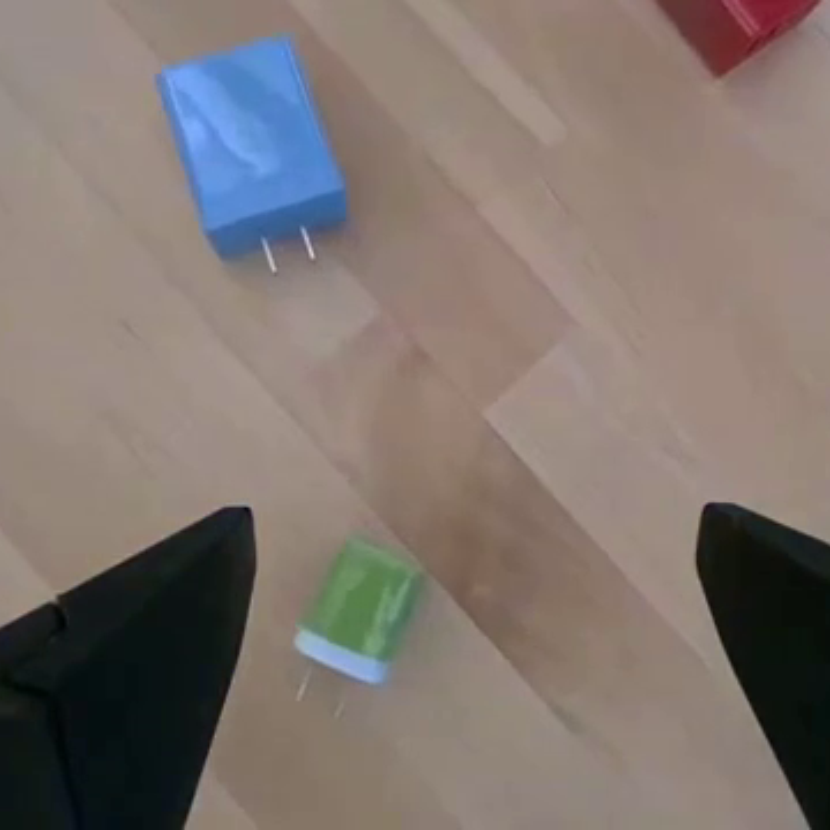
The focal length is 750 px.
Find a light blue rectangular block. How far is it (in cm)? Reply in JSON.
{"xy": [268, 187], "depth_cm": 23.0}
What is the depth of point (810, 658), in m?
0.081
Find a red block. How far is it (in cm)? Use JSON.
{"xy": [729, 38], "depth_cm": 25.8}
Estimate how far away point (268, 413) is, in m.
0.248
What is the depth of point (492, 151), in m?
0.264
